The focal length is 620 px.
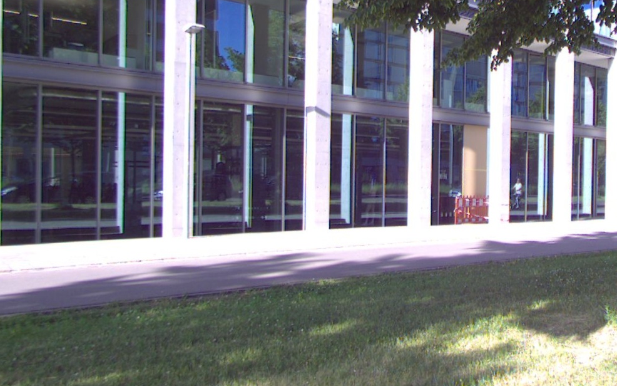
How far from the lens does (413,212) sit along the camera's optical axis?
18676 millimetres

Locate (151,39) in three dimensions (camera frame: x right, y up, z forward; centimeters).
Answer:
(-385, 368, 1618)

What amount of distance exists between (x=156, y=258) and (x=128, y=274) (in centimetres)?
155

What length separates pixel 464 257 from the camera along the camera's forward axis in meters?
11.7

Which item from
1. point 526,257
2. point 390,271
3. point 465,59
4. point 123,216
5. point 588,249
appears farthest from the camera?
point 123,216

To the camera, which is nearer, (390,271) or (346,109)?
(390,271)

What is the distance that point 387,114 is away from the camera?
66.3 ft

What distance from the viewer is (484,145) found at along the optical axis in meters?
22.7

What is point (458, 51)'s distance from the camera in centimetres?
861

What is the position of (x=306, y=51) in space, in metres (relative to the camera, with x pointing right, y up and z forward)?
(-0.02, 3.61, 16.62)

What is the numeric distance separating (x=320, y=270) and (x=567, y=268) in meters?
4.02

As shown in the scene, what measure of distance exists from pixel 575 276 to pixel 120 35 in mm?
13533

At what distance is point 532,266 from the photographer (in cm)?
1022

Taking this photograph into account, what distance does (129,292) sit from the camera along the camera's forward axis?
8.39 meters

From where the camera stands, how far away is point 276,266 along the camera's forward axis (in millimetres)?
10494

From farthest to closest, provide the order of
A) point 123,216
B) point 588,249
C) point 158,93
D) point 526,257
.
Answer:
point 123,216, point 158,93, point 588,249, point 526,257

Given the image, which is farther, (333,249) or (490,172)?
(490,172)

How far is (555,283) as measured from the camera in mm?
8395

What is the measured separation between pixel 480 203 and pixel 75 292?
16715mm

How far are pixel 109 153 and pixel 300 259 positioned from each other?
6722mm

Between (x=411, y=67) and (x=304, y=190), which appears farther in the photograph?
(x=411, y=67)

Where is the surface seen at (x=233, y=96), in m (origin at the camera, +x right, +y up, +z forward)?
(-1.94, 2.51, 17.13)

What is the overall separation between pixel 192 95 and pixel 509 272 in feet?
33.4
